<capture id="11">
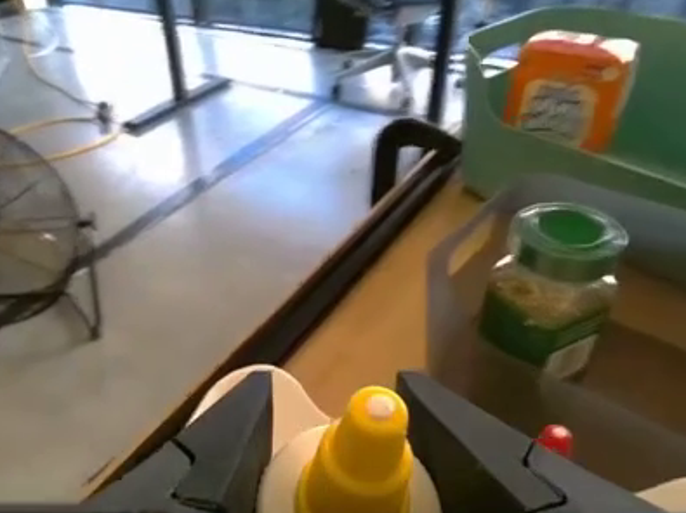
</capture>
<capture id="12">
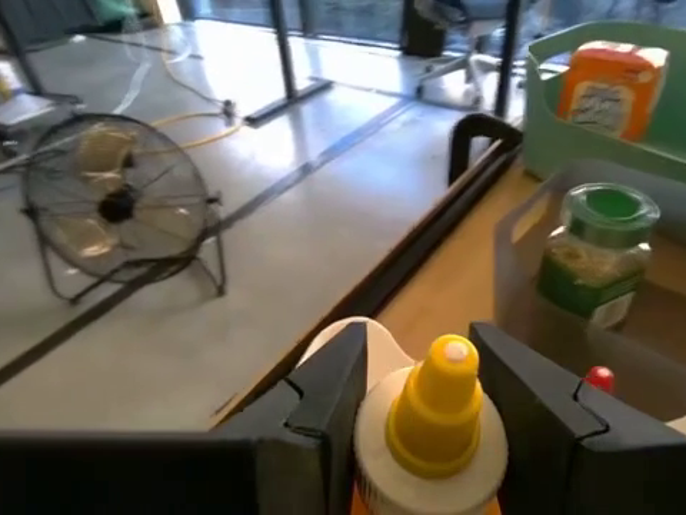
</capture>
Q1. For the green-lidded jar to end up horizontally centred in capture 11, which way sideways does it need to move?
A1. left

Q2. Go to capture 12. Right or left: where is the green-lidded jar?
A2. right

